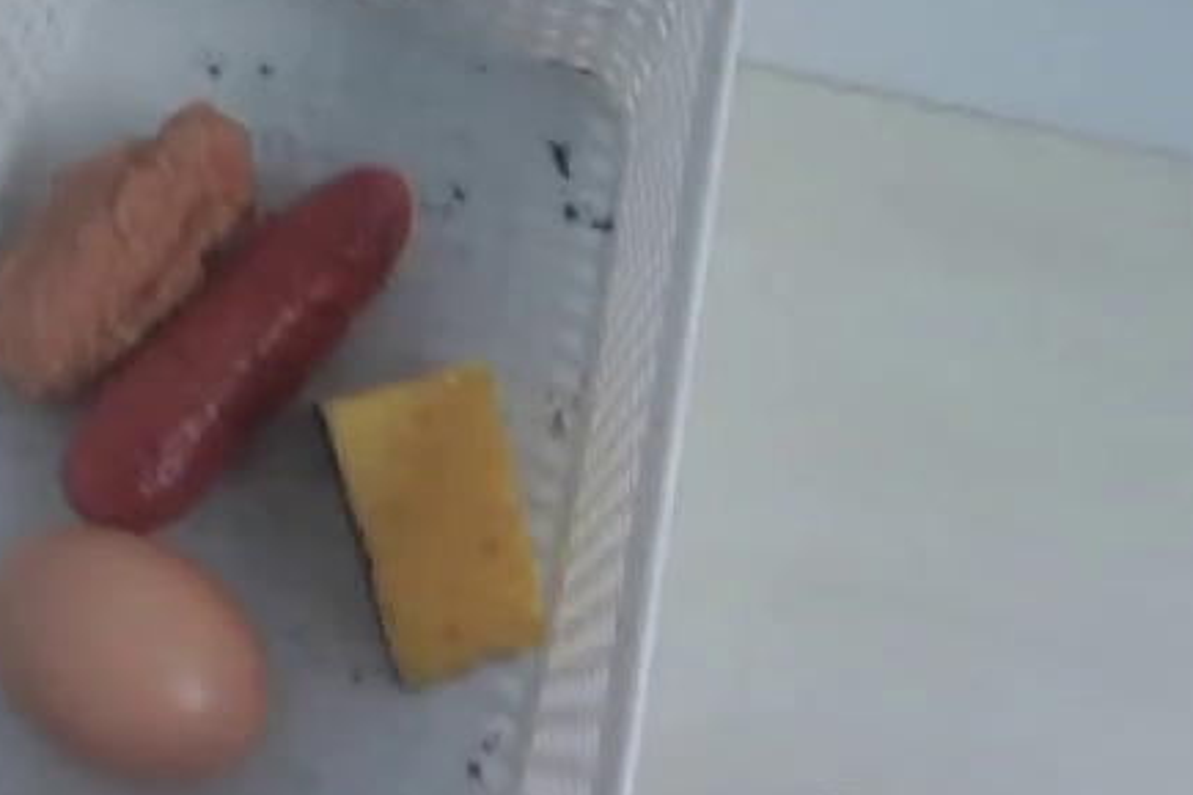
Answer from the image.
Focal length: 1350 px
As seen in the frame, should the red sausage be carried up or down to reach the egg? down
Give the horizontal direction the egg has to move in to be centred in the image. right
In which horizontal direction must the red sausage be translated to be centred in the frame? right
